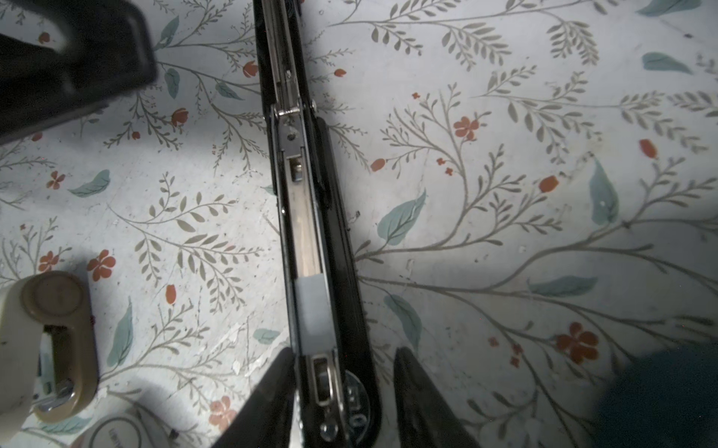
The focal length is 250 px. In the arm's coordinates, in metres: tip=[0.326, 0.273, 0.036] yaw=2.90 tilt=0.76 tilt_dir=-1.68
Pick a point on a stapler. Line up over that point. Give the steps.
Stapler: at (335, 240)
Going straight down, the gripper lands at: (343, 361)
Gap right in the image ≈ -0.005 m
Gap up in the image ≈ 0.047 m
Image right, in the arm's axes = (cos(yaw), sin(yaw)) = (cos(2.90), sin(2.90)) = (-0.971, 0.239)
Image up, in the arm's axes = (-sin(yaw), cos(yaw)) = (-0.239, -0.971)
Move = gap right × image right + gap up × image up = -0.005 × (-0.971, 0.239) + 0.047 × (-0.239, -0.971) = (-0.006, -0.047) m
Target = tip + move = (0.326, 0.273) + (-0.006, -0.047) = (0.320, 0.226) m
Length of the move = √((-0.006)² + (-0.047)²) = 0.047 m
Already lined up (within 0.02 m)? 0.047 ≥ 0.02, so no
